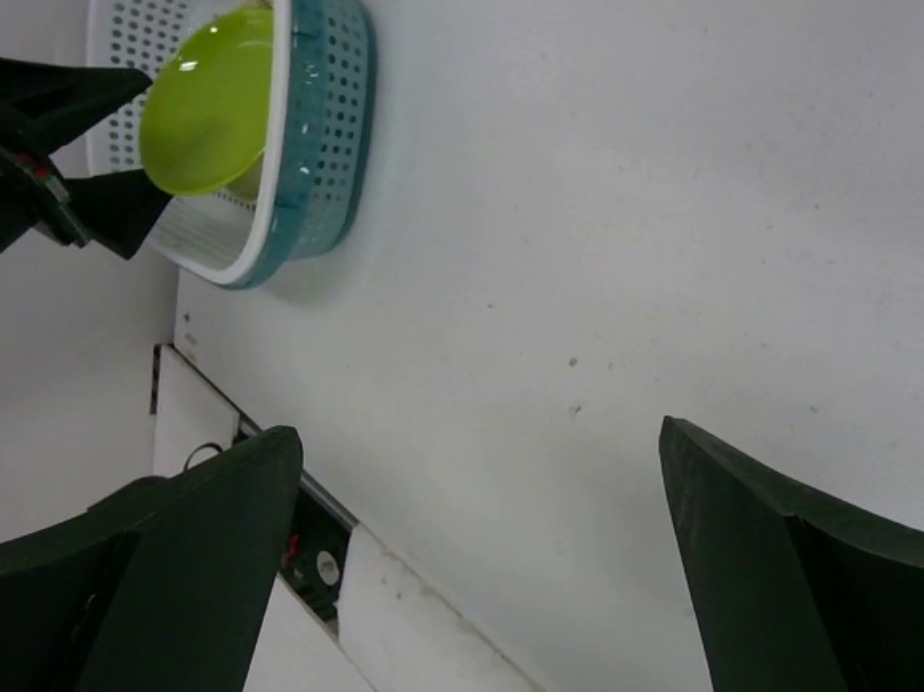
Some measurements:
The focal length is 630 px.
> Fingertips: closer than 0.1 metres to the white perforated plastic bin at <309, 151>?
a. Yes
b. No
b
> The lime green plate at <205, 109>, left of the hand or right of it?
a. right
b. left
b
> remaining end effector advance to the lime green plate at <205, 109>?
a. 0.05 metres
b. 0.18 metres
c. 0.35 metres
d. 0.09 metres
c
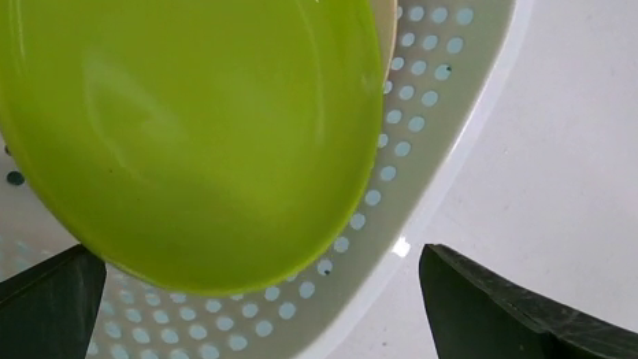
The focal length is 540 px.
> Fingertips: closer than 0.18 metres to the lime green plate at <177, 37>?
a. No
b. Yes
b
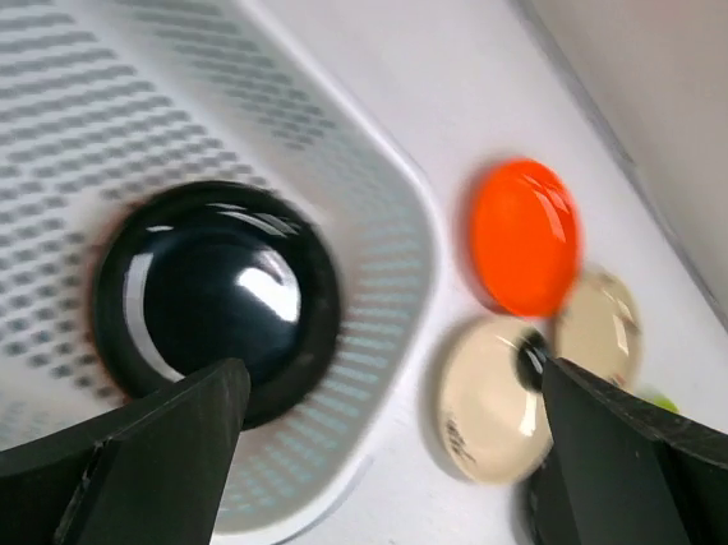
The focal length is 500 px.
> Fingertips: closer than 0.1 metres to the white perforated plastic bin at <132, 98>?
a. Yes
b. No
b
